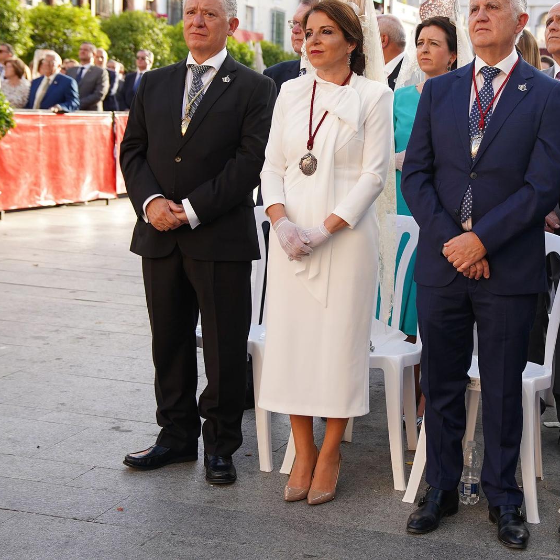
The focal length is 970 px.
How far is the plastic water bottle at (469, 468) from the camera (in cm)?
387.5
